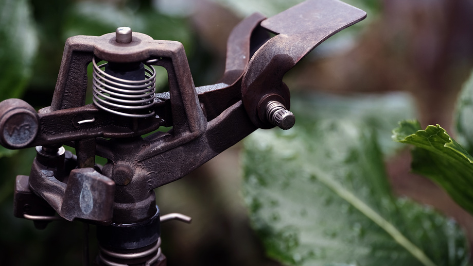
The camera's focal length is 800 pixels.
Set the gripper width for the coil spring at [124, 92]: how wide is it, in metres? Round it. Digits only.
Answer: 0.02
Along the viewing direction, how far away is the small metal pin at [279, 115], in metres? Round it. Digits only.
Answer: 0.23
